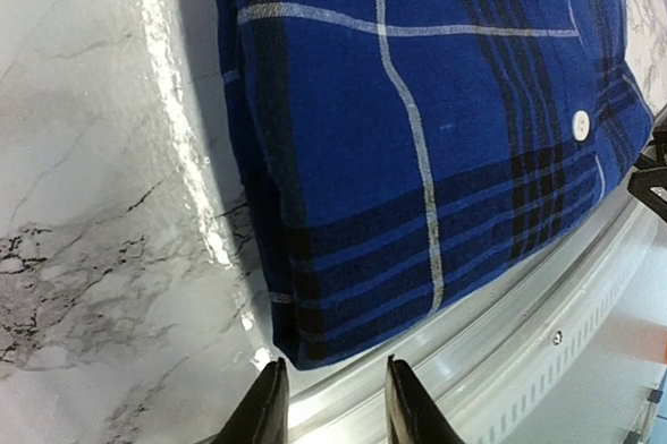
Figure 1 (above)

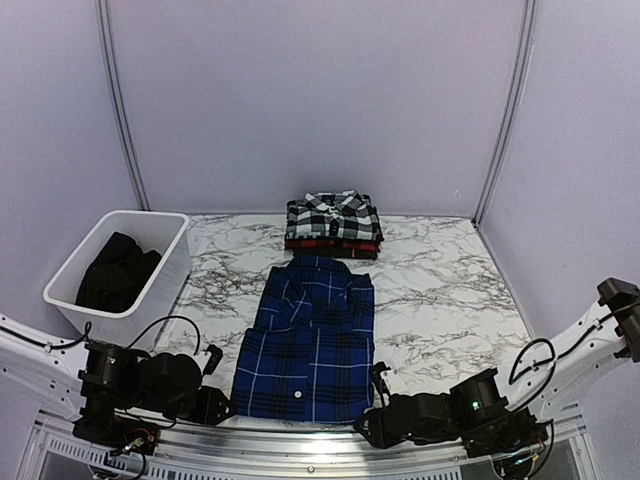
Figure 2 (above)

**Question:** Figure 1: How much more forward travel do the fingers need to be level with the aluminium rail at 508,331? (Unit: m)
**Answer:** 0.066

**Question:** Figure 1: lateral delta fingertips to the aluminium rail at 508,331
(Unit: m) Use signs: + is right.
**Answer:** 0.091

